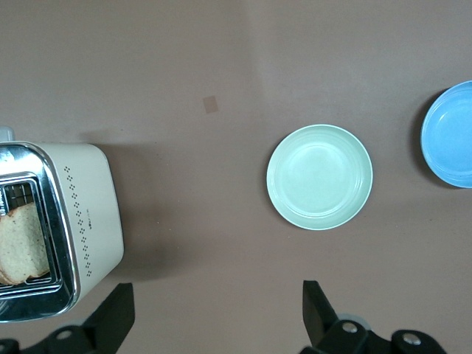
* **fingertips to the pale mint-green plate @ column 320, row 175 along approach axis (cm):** 39.0
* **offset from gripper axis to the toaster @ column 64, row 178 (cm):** 23.4 to the left and 4.3 up
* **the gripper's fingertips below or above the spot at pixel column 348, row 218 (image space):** below
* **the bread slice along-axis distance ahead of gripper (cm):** 21.1
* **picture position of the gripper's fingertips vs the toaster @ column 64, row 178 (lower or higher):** lower
